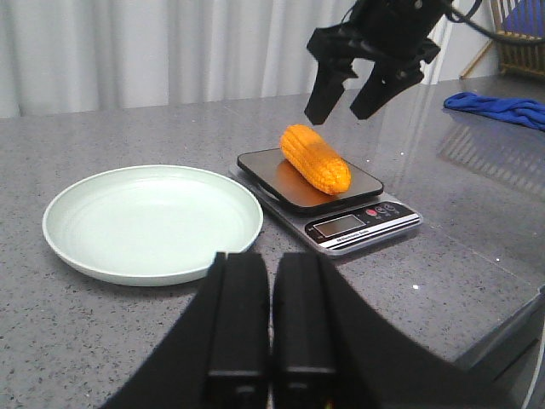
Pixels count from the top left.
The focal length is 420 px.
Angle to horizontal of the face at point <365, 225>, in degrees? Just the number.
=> 2
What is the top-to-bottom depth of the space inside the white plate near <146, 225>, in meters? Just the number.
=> 0.022
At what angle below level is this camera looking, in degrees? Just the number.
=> 30
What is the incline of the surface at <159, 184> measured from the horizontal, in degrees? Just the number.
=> 23
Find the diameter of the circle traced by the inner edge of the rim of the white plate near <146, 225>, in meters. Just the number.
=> 0.189
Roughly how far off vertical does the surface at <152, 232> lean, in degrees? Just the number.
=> 89
